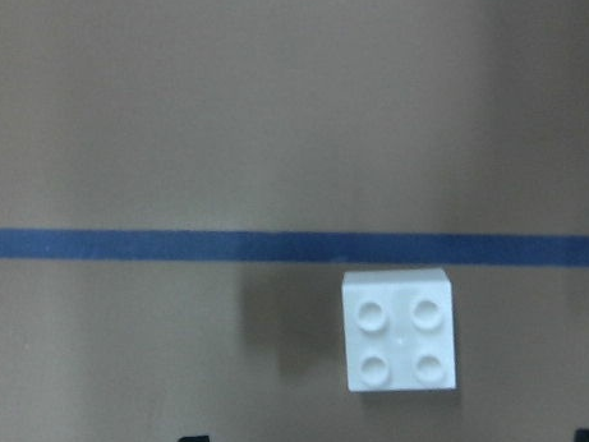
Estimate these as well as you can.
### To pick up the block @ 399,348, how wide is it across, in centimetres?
Approx. 3.3cm

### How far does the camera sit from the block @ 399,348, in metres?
Approx. 0.178m

